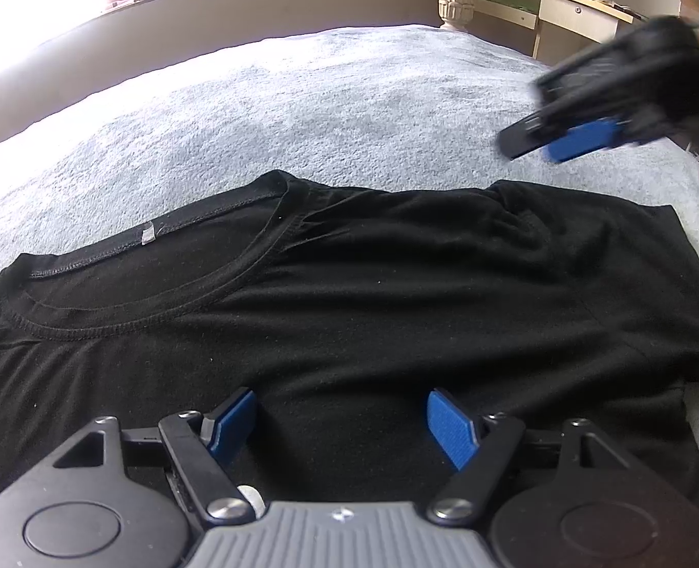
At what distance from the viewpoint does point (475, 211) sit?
0.732ft

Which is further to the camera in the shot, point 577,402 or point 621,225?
point 621,225

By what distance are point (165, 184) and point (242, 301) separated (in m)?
0.147

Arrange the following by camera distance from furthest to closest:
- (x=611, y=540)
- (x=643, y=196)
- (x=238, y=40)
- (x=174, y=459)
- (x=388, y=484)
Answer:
(x=238, y=40) → (x=643, y=196) → (x=388, y=484) → (x=174, y=459) → (x=611, y=540)

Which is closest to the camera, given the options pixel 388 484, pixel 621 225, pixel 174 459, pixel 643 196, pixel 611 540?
pixel 611 540

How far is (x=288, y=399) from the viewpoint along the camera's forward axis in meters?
0.154

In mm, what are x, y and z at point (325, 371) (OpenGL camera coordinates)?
(-10, -38, -162)

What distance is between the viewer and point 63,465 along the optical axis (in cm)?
6.4

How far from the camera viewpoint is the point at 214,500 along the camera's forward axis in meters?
0.061

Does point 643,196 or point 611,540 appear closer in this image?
point 611,540

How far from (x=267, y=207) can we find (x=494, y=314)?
0.147 m

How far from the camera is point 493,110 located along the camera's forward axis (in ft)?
1.159

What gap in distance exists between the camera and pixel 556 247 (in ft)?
0.691

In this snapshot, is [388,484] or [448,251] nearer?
[388,484]

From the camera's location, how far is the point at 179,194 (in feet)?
0.833

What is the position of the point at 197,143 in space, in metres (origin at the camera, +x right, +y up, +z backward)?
(-0.133, 0.126, -0.306)

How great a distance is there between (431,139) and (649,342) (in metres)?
0.227

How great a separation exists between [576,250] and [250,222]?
0.665ft

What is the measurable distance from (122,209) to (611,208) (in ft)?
1.219

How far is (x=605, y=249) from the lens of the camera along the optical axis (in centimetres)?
21.4

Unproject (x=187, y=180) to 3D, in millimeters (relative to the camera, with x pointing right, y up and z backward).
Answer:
(-122, 80, -266)

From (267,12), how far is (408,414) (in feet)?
4.574

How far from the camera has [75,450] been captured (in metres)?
0.070
